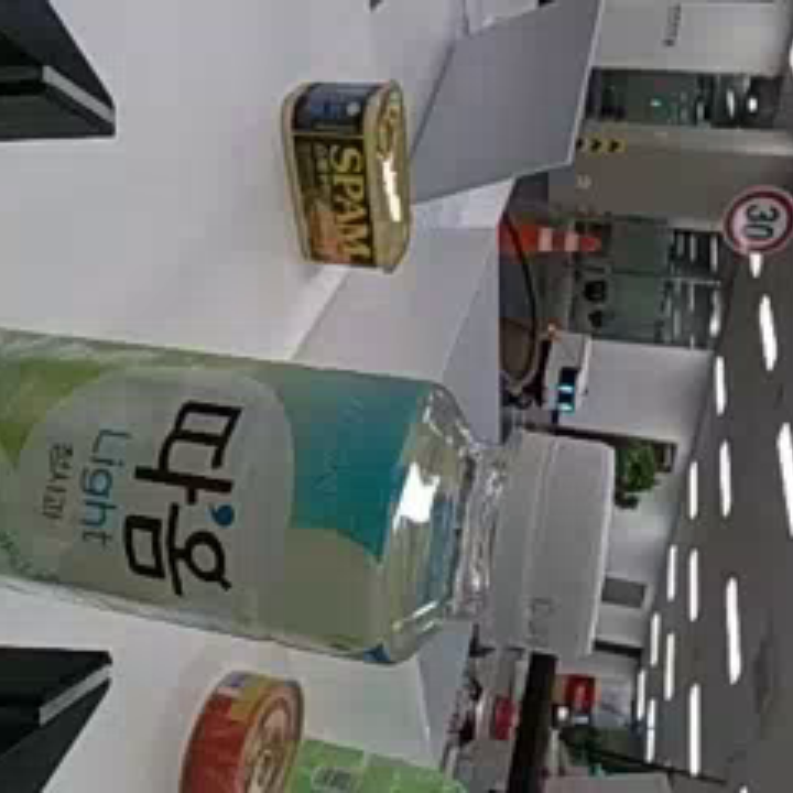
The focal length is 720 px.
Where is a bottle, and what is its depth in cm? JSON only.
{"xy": [239, 497], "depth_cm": 12.2}
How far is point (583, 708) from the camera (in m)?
1.496
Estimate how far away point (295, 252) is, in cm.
40.3
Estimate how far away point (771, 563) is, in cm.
611.1
